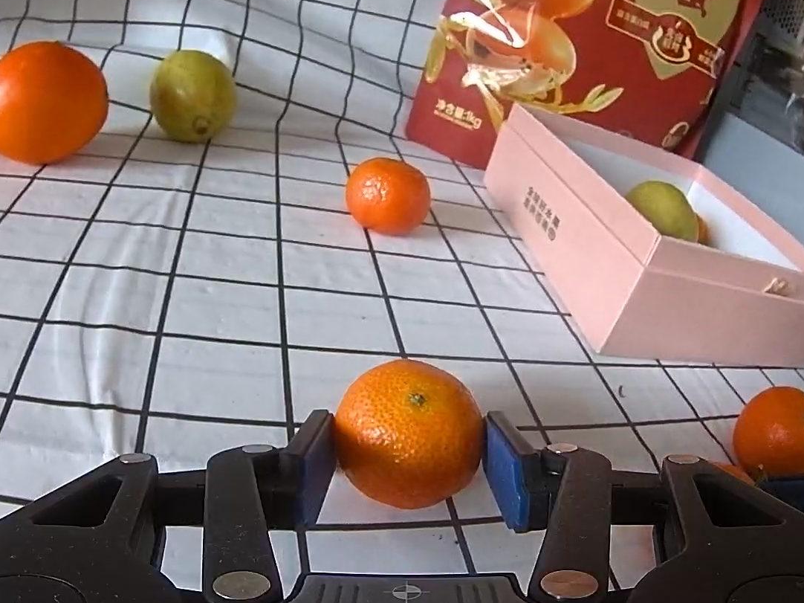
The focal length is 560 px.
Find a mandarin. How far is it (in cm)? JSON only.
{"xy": [409, 430], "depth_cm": 13.3}
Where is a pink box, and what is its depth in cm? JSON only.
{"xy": [751, 300], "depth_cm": 25.8}
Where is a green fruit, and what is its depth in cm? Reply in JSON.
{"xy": [194, 95], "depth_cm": 30.9}
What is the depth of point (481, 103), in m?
0.42
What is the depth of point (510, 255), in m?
0.32
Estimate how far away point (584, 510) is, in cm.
7.8
